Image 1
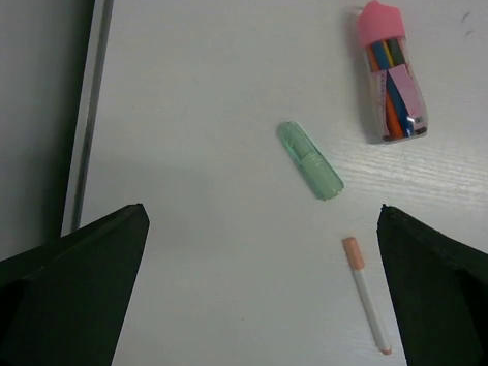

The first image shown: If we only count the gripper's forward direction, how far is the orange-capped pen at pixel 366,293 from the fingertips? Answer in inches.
3 in.
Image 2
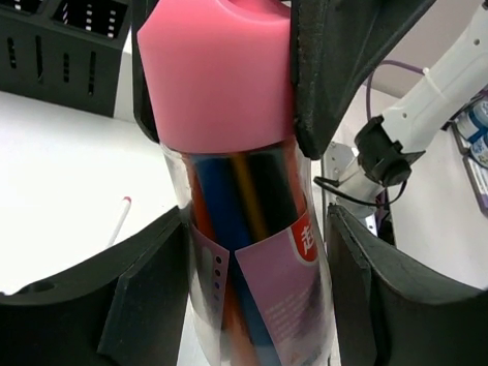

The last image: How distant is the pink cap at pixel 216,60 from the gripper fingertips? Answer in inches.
3 in.
